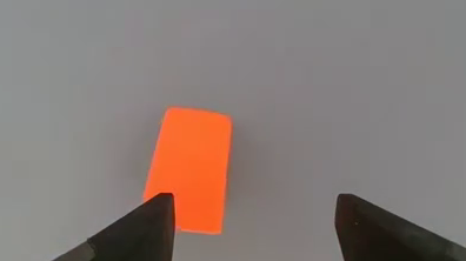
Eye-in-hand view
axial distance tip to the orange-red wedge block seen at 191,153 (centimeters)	4
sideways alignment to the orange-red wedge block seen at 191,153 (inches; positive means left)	+1
